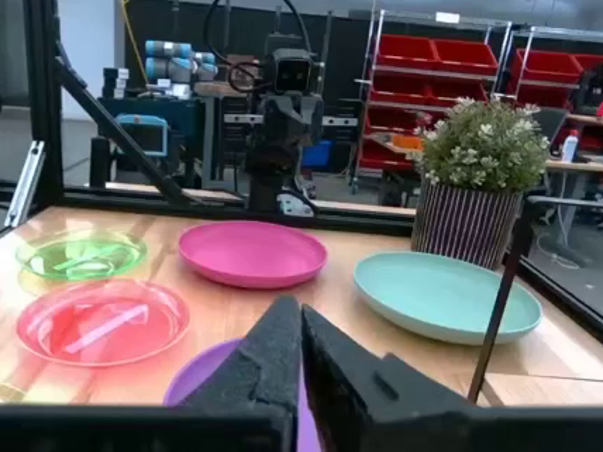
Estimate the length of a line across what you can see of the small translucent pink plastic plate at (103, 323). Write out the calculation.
Actual span ≈ 15.5 cm
Edge pixels: (17, 330), (188, 316)
Span in the image = √((188 - 17)² + (330 - 316)²) = 172 px
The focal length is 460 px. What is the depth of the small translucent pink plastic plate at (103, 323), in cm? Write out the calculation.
Depth = focal length × actual span / span in the image = 460 × 15.5 / 172 = 41.5 cm
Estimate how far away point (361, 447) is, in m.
0.063
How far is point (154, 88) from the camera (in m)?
2.819
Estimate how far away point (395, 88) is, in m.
4.237
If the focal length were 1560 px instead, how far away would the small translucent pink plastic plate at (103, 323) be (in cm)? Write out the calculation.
Depth = focal length × actual span / span in the image = 1560 × 15.5 / 172 = 140.6 cm
